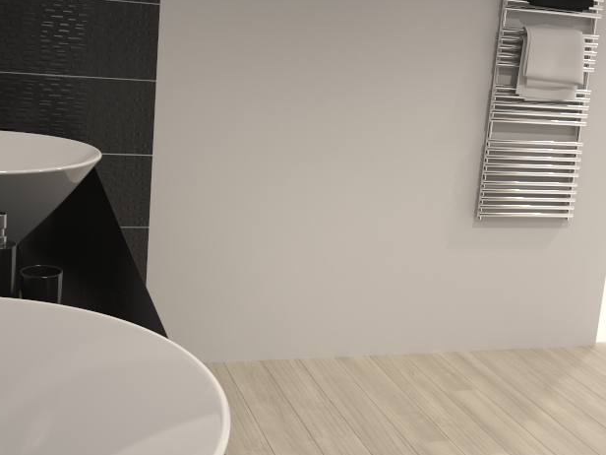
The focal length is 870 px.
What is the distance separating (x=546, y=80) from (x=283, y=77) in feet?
3.68

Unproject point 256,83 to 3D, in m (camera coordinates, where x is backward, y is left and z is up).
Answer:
(-3.34, 0.18, 0.56)

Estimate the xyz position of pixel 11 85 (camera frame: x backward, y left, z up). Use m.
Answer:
(-3.08, 1.03, 0.50)

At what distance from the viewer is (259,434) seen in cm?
300

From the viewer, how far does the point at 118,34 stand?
3.14 metres

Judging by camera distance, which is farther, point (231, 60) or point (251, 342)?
point (251, 342)

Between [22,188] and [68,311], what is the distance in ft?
2.73

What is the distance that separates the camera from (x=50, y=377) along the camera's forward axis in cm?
92

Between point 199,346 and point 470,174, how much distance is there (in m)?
1.35

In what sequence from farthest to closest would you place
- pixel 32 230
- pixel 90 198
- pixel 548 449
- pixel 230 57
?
pixel 230 57, pixel 548 449, pixel 90 198, pixel 32 230

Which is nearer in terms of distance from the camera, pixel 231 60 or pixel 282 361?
pixel 231 60

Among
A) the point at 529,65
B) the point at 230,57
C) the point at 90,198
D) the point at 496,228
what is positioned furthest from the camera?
the point at 496,228

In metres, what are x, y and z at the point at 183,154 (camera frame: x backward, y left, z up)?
(-3.33, 0.46, 0.28)

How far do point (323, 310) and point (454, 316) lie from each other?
62 cm

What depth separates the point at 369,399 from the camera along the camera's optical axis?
11.0ft

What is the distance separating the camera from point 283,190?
349cm

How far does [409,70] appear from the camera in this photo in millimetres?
3521

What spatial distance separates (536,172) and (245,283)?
4.43 feet

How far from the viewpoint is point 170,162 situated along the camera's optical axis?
10.9ft

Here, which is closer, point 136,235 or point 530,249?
point 136,235

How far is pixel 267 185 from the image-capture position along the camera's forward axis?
11.4ft

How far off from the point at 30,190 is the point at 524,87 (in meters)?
2.45

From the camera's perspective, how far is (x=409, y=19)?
347 cm
